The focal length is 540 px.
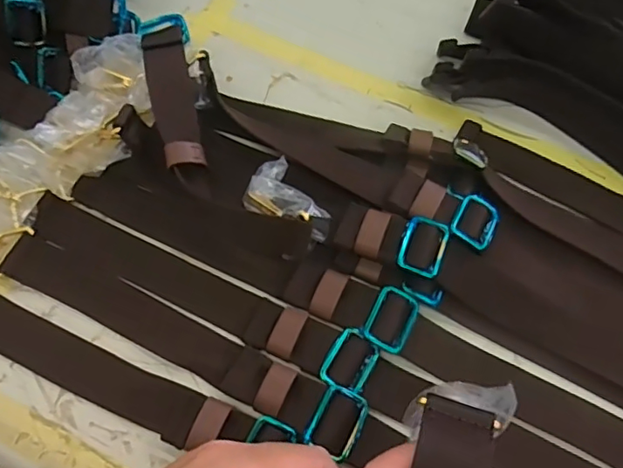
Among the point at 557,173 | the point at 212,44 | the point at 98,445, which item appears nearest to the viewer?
the point at 98,445

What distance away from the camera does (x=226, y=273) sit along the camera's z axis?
1.347 ft

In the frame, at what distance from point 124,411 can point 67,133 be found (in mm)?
213

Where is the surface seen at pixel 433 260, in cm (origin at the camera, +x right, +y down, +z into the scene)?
(8.7, 1.9, 38.9)

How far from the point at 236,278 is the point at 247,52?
229mm

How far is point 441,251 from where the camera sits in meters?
0.39

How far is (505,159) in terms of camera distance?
0.46 meters

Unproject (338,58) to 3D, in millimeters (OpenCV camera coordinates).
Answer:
(25, -165, 513)

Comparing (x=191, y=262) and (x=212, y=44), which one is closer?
(x=191, y=262)

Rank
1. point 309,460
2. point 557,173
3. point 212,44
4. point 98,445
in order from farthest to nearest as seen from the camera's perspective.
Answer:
point 212,44, point 557,173, point 98,445, point 309,460

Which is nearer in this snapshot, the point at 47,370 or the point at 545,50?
the point at 47,370

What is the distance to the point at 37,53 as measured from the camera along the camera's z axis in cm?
45.5

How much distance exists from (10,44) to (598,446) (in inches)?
21.52

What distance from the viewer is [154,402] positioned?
367 mm

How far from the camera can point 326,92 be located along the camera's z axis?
49.2 centimetres

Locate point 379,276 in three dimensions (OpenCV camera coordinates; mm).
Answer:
(50, 31, 403)

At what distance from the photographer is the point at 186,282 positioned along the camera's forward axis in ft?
1.34

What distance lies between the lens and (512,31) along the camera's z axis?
47.6cm

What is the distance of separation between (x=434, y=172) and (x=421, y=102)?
0.09 metres

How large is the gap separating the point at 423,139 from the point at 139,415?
0.30 m

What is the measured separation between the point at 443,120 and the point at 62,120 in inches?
12.59

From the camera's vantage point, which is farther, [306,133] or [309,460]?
[306,133]

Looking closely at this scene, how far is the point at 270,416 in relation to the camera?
0.36 m
